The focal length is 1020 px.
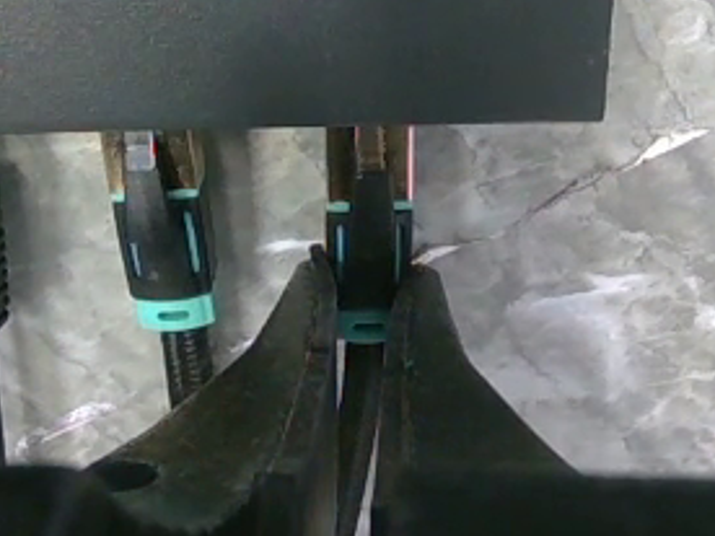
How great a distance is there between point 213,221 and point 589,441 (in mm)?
73

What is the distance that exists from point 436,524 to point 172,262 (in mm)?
112

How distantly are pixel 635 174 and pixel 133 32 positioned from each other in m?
0.077

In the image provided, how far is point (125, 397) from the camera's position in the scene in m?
0.169

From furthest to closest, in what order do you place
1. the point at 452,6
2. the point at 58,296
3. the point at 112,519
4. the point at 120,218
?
the point at 58,296
the point at 120,218
the point at 452,6
the point at 112,519

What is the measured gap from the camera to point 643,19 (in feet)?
0.457

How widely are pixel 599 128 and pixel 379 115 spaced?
0.143 feet

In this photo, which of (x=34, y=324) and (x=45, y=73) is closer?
(x=45, y=73)

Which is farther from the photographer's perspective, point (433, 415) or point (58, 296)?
point (58, 296)

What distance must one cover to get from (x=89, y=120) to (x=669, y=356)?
3.91 inches

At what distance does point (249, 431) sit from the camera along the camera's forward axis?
3.43 inches

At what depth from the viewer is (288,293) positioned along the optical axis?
5.06 inches

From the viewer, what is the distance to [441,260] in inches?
6.19

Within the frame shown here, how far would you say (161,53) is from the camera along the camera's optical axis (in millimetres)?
115

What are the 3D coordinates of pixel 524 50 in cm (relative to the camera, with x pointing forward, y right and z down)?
(11.5, 1.9, -2.5)

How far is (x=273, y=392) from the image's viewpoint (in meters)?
0.096

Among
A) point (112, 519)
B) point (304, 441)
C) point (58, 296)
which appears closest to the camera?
point (112, 519)

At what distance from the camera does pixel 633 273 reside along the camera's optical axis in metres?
0.159

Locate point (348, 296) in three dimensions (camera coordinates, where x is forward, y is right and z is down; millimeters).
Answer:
(132, -1, 3)

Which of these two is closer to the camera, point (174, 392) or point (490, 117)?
point (490, 117)

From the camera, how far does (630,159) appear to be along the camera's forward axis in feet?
0.490

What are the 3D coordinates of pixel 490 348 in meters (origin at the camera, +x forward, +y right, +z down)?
(0.165, 0.021, 0.013)
